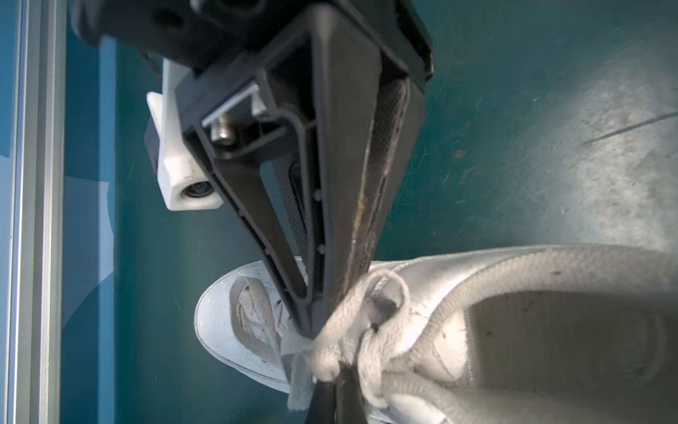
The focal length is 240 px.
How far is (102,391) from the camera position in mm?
308

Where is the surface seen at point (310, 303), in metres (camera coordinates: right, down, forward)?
(-0.009, 0.025, 0.085)

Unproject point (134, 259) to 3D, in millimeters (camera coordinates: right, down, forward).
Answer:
(-268, 37, 316)

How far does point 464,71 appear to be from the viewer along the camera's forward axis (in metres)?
0.173

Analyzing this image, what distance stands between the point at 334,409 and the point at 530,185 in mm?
170

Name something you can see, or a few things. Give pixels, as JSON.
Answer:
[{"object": "knotted lace", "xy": [366, 330]}]

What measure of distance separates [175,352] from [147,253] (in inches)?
4.86

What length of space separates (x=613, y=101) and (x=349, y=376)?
8.20 inches

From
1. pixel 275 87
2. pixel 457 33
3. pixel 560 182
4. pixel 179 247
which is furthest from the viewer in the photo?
pixel 179 247

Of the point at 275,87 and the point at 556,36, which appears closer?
the point at 275,87

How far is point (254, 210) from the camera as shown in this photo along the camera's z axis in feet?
0.274

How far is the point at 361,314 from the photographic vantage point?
0.091 metres

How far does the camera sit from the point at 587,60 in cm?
14.7

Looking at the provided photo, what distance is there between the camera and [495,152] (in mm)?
162

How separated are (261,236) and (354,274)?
3.6 cm

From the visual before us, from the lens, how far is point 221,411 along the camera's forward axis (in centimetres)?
24.4

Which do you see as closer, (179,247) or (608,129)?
(608,129)

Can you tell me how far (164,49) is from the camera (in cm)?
5.9
